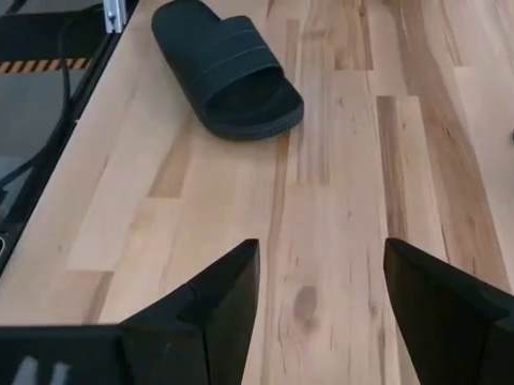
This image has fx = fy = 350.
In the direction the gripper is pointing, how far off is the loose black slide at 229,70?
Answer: 246 millimeters.
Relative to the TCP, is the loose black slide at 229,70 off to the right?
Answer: No.
